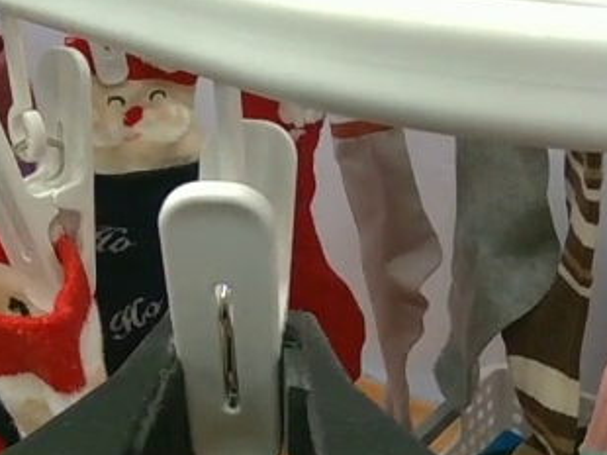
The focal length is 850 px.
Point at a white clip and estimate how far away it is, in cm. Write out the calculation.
Position in the image: (230, 212)
Opposite edges: (164, 275), (288, 281)
Size in pixels = sqrt((288 - 164)^2 + (281 - 275)^2) = 124 px
Physical size ≈ 1.7 cm
Distance = focal length * physical size / size in pixels = 850 * 1.7 / 124 = 11.7 cm
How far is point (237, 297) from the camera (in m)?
0.12
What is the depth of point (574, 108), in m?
0.08
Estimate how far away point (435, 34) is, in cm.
8.5
